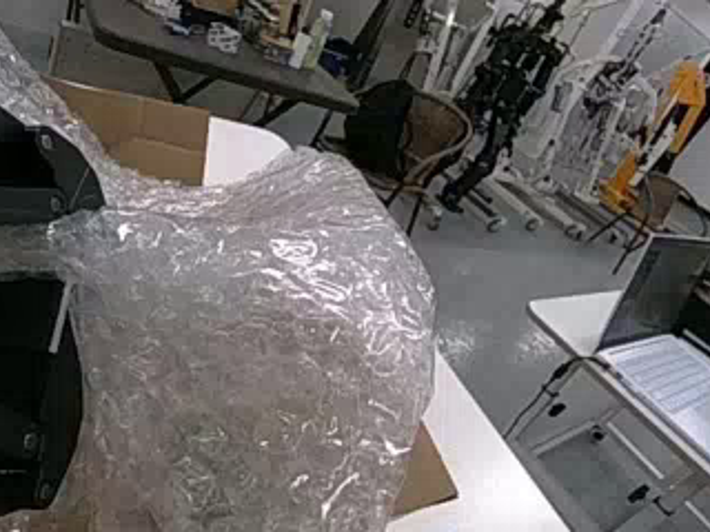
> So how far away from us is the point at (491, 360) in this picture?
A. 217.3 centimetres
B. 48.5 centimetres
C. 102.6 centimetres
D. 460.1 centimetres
A
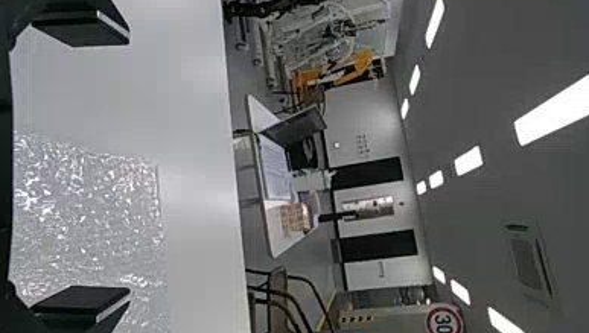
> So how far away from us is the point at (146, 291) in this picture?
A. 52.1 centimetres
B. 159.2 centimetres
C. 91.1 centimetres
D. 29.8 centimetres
D
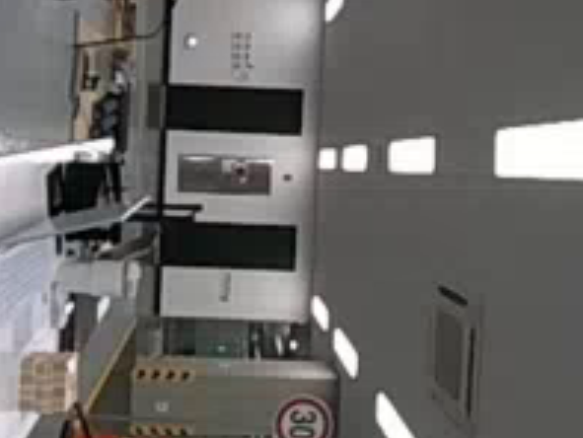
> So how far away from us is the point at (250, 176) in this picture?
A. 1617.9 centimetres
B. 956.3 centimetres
B
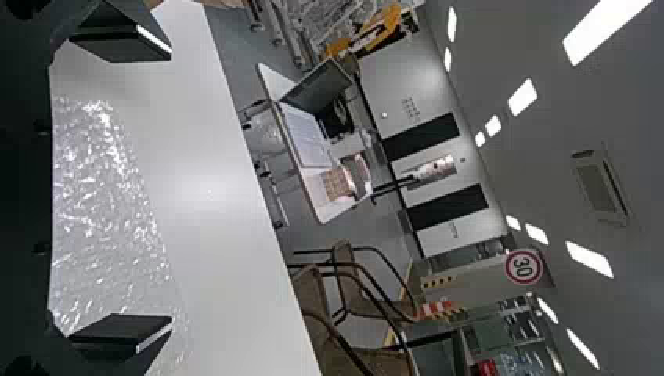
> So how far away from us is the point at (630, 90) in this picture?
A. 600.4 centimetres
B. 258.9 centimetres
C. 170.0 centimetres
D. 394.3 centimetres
B
